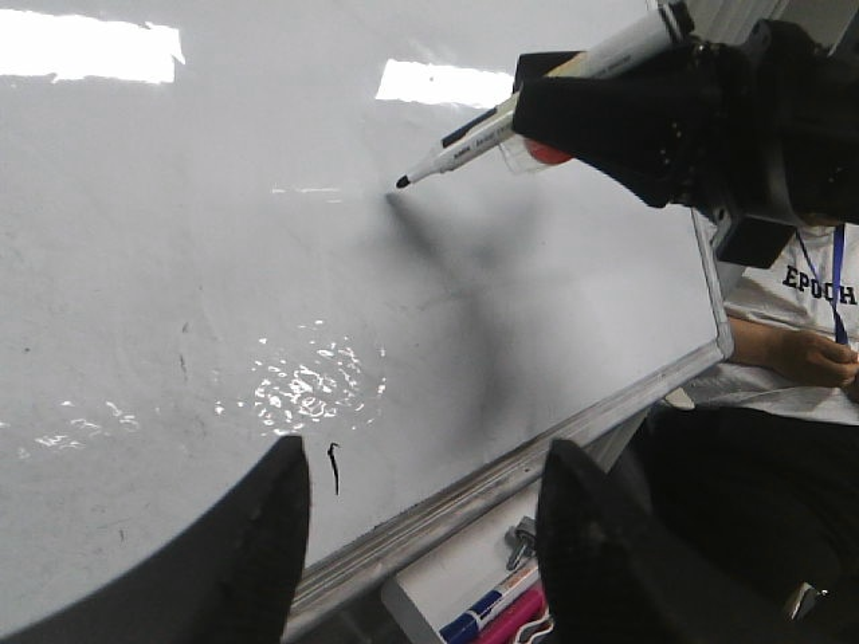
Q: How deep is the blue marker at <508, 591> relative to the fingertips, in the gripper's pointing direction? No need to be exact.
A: about 11 in
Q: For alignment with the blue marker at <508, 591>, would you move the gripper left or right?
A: right
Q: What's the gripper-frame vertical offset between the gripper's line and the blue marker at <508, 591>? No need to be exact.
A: 12 in down
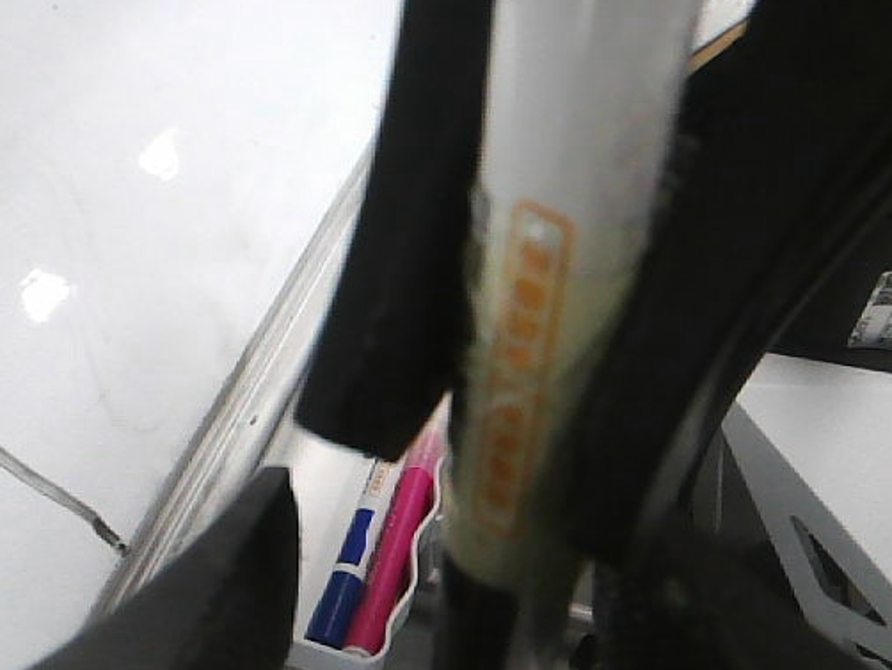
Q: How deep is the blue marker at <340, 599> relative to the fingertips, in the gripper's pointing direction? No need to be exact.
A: about 9 in
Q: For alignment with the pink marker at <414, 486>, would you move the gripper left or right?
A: left
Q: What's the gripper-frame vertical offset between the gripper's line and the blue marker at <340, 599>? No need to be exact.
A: 8 in down
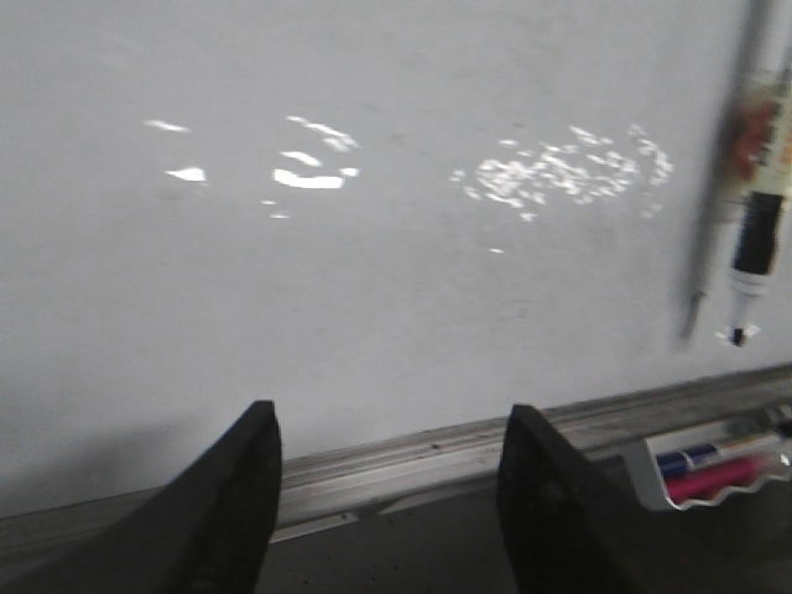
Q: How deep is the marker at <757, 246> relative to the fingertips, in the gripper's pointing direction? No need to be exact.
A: about 4 in
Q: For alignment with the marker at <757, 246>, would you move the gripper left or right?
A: right
